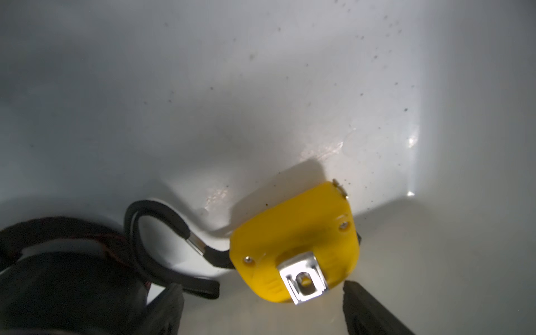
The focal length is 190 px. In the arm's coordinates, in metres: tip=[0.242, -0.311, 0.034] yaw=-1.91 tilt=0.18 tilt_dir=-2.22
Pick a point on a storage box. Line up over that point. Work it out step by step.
Storage box: at (290, 72)
Where the gripper would land: (261, 286)
Gap right in the picture ≈ 0.012 m
Gap up in the picture ≈ 0.088 m
Picture right, in the arm's axes = (cos(yaw), sin(yaw)) = (cos(-1.91), sin(-1.91)) = (-0.333, -0.943)
Picture up, in the arm's axes = (-sin(yaw), cos(yaw)) = (0.943, -0.333)
Move = gap right × picture right + gap up × picture up = 0.012 × (-0.333, -0.943) + 0.088 × (0.943, -0.333) = (0.079, -0.041) m
New position = tip + move = (0.242, -0.311) + (0.079, -0.041) = (0.321, -0.352) m
Length of the move = √(0.079² + (-0.041)²) = 0.089 m
Lined up before moving (within 0.02 m)? 0.089 ≥ 0.02, so no
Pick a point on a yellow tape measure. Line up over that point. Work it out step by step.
Yellow tape measure: at (296, 240)
Where the gripper would land: (261, 286)
Gap right in the picture ≈ 0.014 m
Gap up in the picture ≈ 0.029 m
Picture right, in the arm's axes = (cos(yaw), sin(yaw)) = (cos(-1.91), sin(-1.91)) = (-0.333, -0.943)
Picture up, in the arm's axes = (-sin(yaw), cos(yaw)) = (0.943, -0.333)
Move = gap right × picture right + gap up × picture up = 0.014 × (-0.333, -0.943) + 0.029 × (0.943, -0.333) = (0.023, -0.023) m
New position = tip + move = (0.242, -0.311) + (0.023, -0.023) = (0.265, -0.334) m
Length of the move = √(0.023² + (-0.023)²) = 0.033 m
Lined up before moving (within 0.02 m)? 0.033 ≥ 0.02, so no
